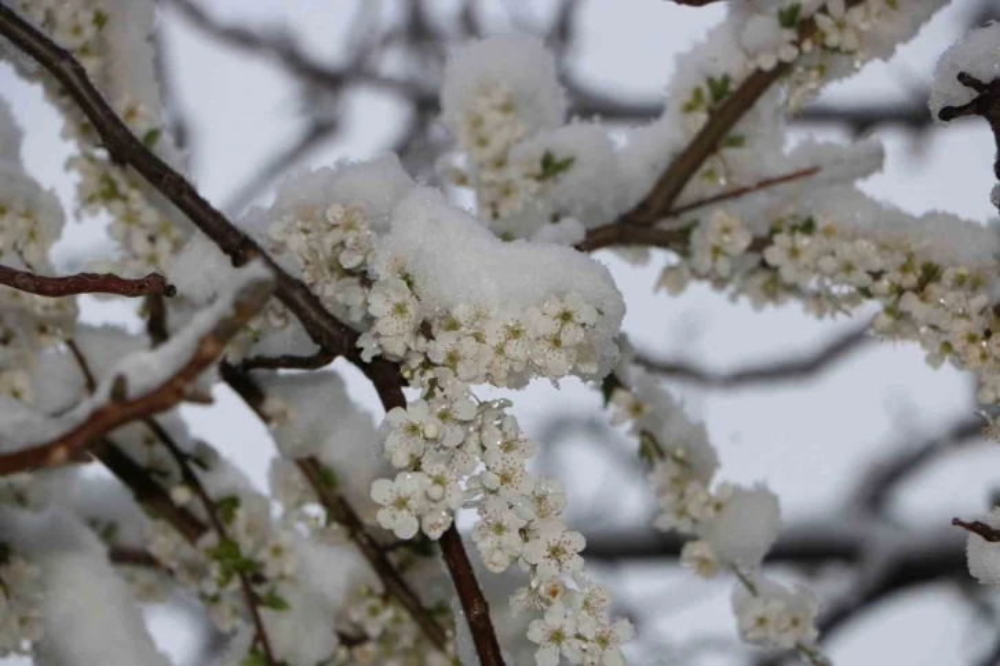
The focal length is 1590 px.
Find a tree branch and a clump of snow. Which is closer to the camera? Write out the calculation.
Tree branch: pixel (343, 516), depth ≈ 70.0 cm
Clump of snow: pixel (489, 268), depth ≈ 54.7 cm
Comparison: 54.7 < 70.0
Closer: clump of snow
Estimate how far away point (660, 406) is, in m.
0.721
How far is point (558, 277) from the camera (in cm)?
54.5
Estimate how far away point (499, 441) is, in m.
0.530
